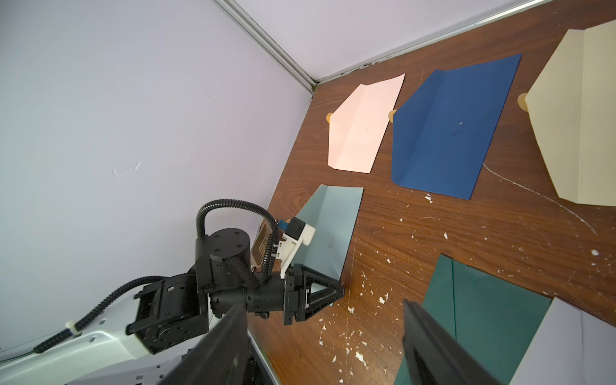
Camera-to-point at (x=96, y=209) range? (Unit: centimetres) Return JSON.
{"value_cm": 51.3}
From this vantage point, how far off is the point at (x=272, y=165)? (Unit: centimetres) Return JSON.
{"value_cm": 76.9}
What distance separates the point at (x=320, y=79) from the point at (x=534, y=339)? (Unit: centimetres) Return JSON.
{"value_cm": 80.3}
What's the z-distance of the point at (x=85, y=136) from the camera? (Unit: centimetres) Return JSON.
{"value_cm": 49.0}
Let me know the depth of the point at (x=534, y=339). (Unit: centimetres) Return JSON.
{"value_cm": 22.1}
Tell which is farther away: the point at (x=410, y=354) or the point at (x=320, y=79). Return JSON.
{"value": "point at (x=320, y=79)"}
